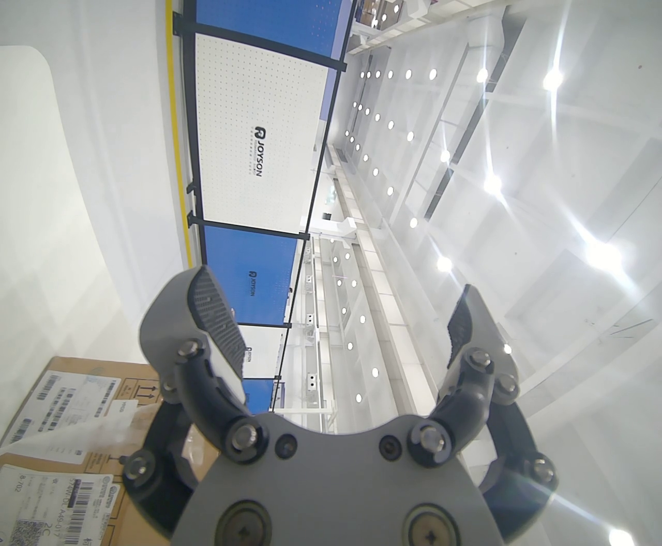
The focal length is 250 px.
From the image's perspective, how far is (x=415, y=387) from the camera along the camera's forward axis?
17.177ft

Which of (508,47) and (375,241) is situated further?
(375,241)

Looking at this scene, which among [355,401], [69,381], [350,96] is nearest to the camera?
[69,381]

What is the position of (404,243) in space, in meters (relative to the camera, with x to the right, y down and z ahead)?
(1.788, -0.775, 6.734)

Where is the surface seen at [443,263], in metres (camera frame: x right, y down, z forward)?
(2.328, -0.184, 5.482)

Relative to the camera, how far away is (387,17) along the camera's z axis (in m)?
6.975

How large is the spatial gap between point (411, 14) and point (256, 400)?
929.0cm

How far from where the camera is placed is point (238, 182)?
2212 mm

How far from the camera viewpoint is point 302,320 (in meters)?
7.653

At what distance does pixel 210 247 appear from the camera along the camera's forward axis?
2545 mm

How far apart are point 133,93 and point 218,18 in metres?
0.803

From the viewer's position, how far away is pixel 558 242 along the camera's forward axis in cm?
358.3

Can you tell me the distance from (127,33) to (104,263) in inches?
60.15

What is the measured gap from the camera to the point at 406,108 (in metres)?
6.874

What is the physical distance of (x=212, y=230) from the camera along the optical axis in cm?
243.8

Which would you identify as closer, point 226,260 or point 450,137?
point 226,260

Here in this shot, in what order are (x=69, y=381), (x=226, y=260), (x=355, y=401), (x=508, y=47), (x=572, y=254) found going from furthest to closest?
(x=355, y=401)
(x=508, y=47)
(x=572, y=254)
(x=226, y=260)
(x=69, y=381)

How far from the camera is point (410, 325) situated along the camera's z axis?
20.254 feet

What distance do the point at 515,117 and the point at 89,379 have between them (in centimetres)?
592.2

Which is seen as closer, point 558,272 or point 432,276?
point 558,272

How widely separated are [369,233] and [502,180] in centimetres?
408.6

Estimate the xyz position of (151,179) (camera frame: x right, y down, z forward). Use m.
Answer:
(-1.254, -0.623, 1.595)

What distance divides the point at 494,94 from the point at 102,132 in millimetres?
6035
